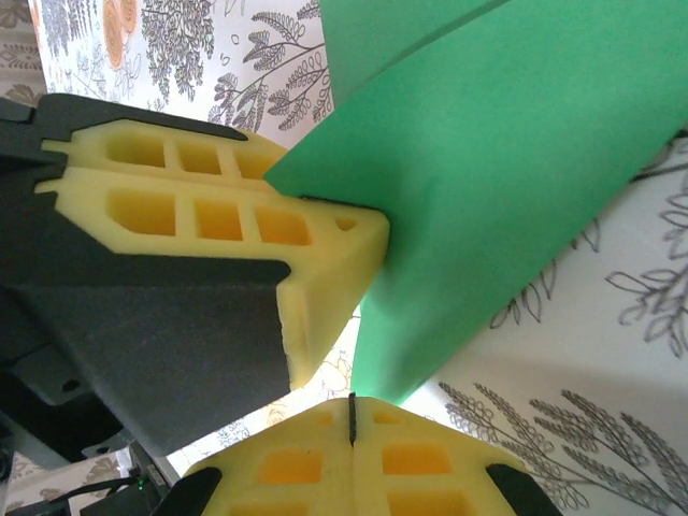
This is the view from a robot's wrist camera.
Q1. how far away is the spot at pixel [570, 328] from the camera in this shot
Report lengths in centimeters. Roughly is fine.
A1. 7 cm.

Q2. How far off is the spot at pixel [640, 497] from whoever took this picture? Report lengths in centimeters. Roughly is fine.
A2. 7 cm.

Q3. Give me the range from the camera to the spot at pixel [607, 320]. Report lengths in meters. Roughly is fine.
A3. 0.07 m.

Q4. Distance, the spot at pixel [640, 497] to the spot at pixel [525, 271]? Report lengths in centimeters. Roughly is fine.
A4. 4 cm.

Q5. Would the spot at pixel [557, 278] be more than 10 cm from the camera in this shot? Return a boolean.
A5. False

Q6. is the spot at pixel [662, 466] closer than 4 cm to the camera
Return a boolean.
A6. False

